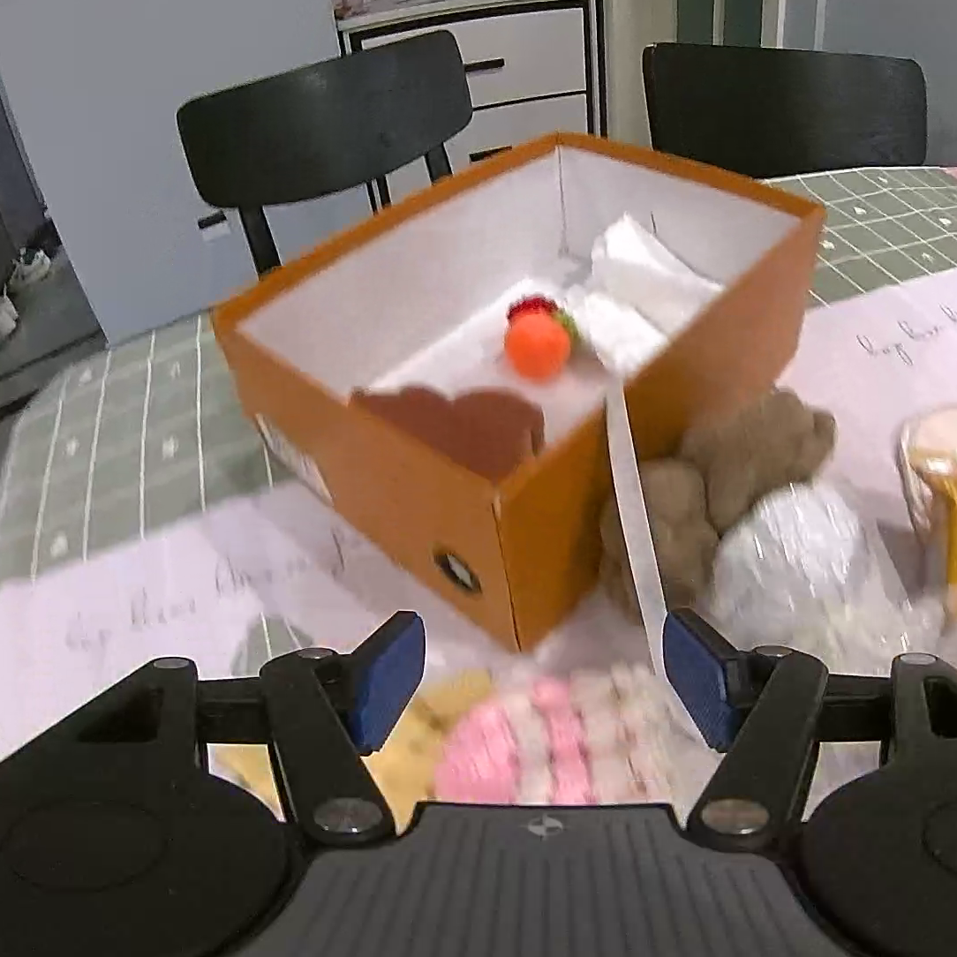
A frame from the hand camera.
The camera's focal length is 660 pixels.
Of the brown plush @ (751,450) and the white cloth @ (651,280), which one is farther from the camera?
The white cloth.
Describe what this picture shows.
A gripper with two blue-padded fingers faces an open orange box holding a few small items, with soft toys and a clear plastic-wrapped item around it.
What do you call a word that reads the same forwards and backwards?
A word that reads the same in both directions is called a palindrome.
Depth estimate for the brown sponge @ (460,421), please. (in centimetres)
35.4 cm.
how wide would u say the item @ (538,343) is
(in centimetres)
4.3 cm.
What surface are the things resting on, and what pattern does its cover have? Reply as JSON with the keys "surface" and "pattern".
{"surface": "table", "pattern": "green with a white grid"}
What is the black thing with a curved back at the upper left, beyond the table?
It is a black chair.
